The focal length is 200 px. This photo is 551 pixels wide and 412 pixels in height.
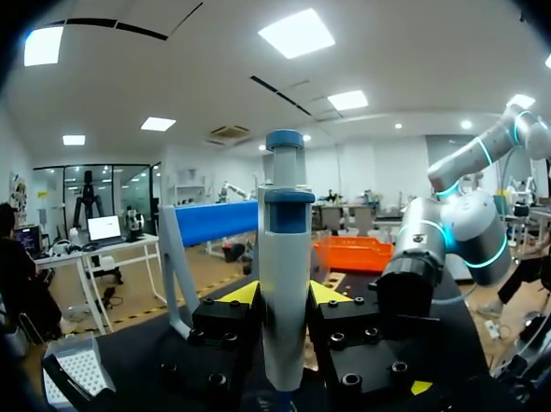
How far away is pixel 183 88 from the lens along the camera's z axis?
2181mm

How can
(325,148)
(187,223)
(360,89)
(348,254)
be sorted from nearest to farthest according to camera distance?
(187,223) → (348,254) → (360,89) → (325,148)

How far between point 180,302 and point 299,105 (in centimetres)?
346.0

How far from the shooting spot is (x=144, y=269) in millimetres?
2641

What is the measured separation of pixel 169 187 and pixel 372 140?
5472 millimetres

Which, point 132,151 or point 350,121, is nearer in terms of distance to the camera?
point 350,121

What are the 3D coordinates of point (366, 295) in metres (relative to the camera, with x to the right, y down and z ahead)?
(0.243, 0.240, 0.454)

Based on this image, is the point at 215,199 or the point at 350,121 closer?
the point at 350,121

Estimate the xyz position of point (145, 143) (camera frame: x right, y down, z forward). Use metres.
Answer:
(-3.247, -1.572, 3.983)

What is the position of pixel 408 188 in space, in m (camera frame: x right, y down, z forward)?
(3.500, -0.471, 4.381)

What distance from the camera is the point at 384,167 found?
469.0 centimetres

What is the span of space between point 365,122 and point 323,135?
126.1 centimetres

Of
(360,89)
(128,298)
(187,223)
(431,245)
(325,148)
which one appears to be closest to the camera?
(431,245)

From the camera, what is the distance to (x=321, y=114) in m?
3.566

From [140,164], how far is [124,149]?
85.7 cm

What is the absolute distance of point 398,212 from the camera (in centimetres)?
197.2

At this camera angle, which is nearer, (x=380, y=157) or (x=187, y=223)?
(x=187, y=223)

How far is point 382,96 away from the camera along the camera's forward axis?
8.546 ft

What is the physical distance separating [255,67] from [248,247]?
9.138 ft

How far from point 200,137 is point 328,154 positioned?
3579 mm

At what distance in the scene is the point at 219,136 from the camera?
176.50 inches

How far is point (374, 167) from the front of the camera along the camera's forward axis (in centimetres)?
482.4

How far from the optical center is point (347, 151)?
5162 mm
